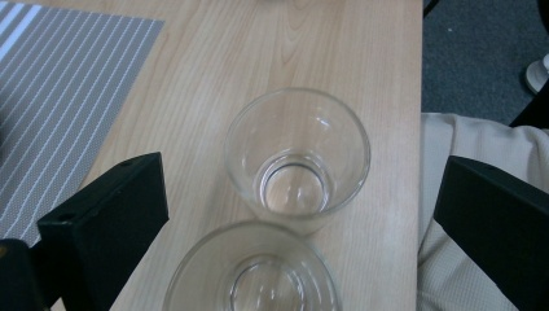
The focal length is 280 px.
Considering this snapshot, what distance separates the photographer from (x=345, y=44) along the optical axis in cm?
27.8

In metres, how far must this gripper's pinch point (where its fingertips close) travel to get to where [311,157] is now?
0.112

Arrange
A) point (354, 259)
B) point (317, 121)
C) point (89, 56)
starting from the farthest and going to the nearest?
point (89, 56)
point (354, 259)
point (317, 121)

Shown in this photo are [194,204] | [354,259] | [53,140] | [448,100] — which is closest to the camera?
[354,259]

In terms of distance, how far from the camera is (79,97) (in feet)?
0.878

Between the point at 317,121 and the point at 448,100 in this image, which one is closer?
the point at 317,121

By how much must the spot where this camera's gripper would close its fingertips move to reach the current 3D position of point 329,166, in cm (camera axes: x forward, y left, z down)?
(9.6, -3.1, 0.1)

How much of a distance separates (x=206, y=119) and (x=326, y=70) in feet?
0.399

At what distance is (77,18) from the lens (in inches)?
12.26

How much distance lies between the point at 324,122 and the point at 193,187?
4.68 inches

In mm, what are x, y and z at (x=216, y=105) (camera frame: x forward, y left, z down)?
(257, 53, -46)

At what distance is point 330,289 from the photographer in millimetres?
192

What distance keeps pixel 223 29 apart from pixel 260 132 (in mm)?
164

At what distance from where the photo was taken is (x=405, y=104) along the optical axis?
24.8cm

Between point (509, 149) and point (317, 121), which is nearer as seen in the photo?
point (317, 121)

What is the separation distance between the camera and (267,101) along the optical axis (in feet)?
0.545

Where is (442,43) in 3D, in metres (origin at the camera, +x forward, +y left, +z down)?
(1.045, -0.627, -0.421)

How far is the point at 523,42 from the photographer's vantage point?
3.365 feet

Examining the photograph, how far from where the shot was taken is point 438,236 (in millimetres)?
241

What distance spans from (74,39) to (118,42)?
0.166 ft

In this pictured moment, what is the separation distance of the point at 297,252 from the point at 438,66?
1065 millimetres

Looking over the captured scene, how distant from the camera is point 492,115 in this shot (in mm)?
913

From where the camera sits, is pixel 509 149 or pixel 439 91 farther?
pixel 439 91

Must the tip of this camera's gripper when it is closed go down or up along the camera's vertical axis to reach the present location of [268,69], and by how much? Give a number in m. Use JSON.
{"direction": "up", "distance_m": 0.090}

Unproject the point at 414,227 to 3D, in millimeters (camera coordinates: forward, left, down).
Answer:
(206, -103, 53)

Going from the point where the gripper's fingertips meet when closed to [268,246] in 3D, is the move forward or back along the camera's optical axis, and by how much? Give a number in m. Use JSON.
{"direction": "forward", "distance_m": 0.083}

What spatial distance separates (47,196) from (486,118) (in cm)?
112.3
